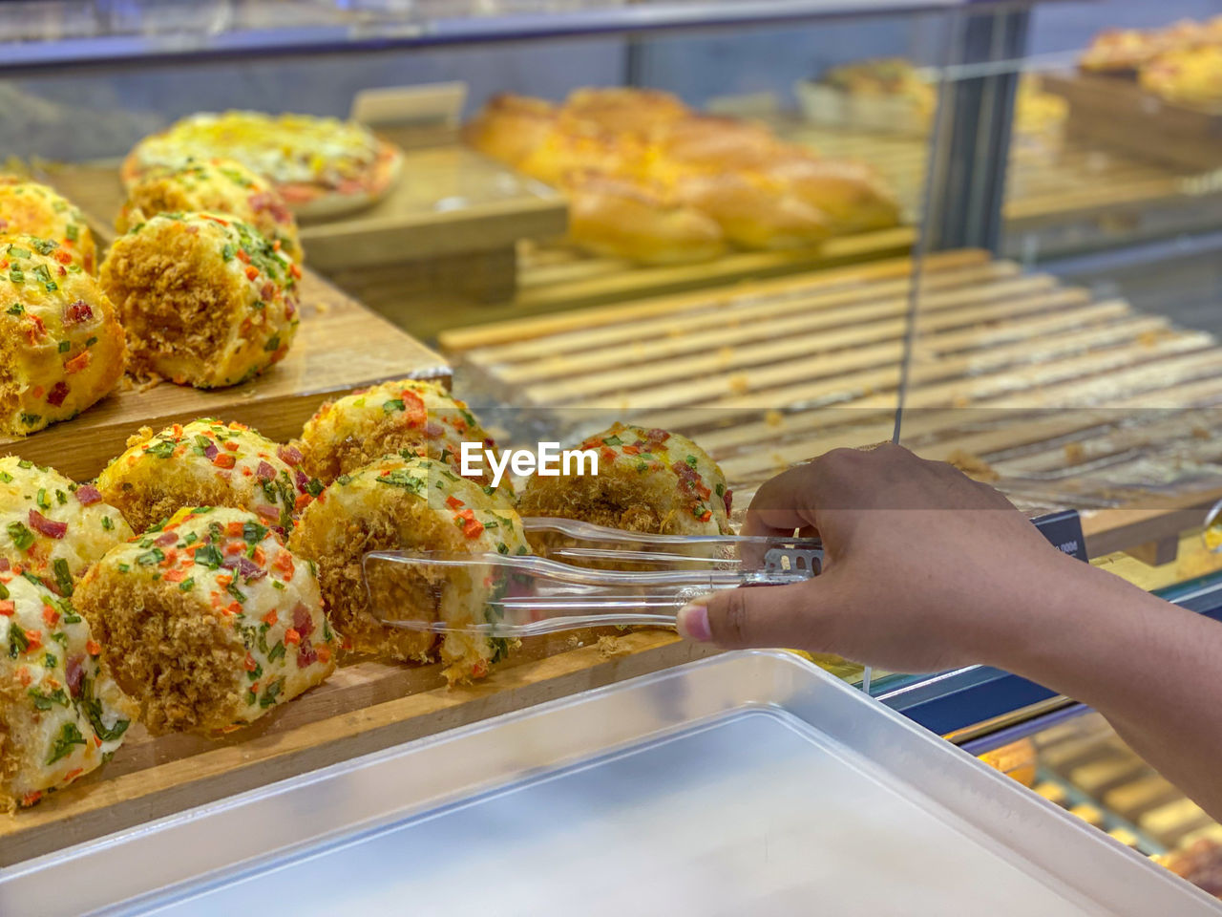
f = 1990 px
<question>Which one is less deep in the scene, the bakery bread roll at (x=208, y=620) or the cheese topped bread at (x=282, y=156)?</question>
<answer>The bakery bread roll</answer>
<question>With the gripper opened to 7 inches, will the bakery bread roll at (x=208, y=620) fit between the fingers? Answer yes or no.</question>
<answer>Yes</answer>
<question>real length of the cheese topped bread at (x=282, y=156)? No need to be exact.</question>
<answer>About 16 centimetres</answer>
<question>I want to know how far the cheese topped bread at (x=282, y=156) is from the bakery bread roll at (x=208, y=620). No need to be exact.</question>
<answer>About 68 centimetres</answer>
